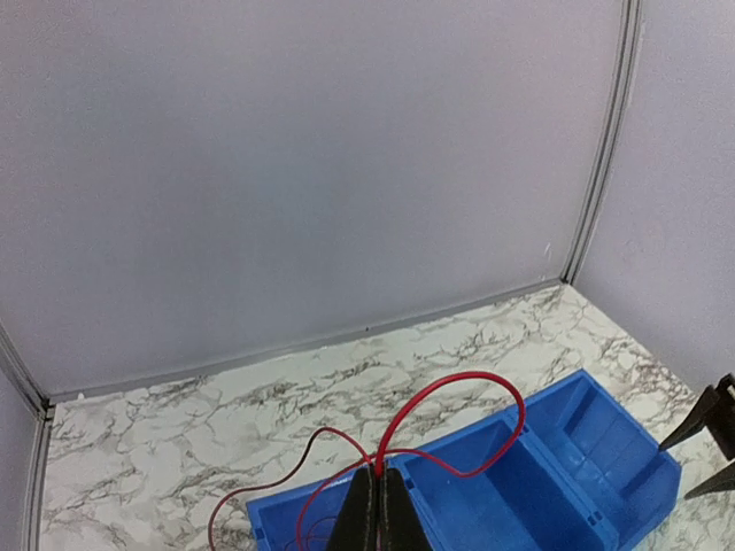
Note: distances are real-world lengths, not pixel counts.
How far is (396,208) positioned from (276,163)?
20.7 cm

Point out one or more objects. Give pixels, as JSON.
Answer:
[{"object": "thin red wire", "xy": [471, 374]}]

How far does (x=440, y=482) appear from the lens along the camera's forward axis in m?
0.441

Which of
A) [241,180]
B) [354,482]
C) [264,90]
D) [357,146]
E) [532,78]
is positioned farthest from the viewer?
[532,78]

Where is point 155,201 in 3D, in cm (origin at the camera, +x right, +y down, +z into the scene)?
(-29.0, -10.8, 45.0)

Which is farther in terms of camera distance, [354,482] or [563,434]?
[563,434]

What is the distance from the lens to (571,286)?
0.909m

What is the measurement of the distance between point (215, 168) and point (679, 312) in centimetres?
88.5

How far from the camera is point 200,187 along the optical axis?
0.468 m

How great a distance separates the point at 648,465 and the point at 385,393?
400mm

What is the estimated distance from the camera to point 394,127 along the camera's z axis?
532 millimetres

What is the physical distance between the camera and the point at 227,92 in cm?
41.8

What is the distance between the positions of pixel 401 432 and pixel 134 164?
0.512m

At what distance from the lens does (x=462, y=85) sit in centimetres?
53.3

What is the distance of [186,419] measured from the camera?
51.5cm

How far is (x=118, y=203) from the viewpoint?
429 mm

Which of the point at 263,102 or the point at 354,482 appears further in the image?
the point at 263,102

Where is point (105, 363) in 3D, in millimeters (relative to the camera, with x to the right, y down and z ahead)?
(-453, 134, 535)
